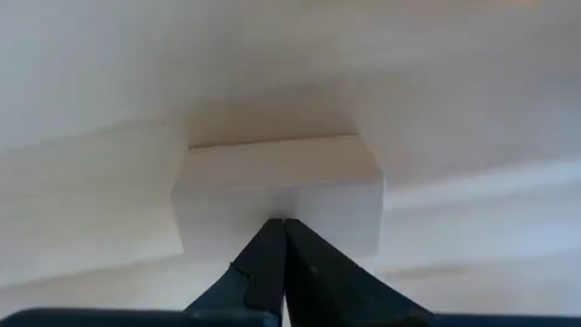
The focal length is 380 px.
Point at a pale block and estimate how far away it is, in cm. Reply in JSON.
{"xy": [309, 179], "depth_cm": 11.2}
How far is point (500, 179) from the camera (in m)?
0.14
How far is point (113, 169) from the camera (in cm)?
14.1
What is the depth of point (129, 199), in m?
0.15
